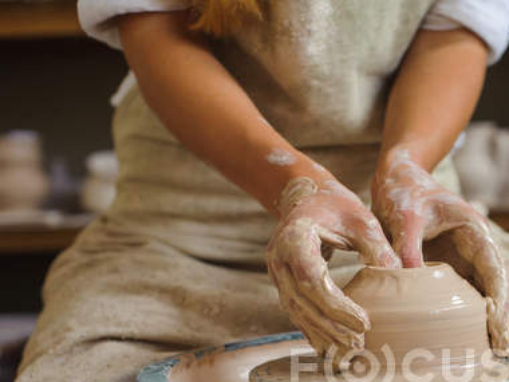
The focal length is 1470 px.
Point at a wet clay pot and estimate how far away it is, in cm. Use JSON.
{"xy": [421, 314], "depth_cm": 129.6}
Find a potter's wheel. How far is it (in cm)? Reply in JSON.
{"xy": [406, 377], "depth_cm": 127.6}
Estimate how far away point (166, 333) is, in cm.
157.1
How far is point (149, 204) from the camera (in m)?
1.815
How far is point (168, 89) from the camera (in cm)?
164.0
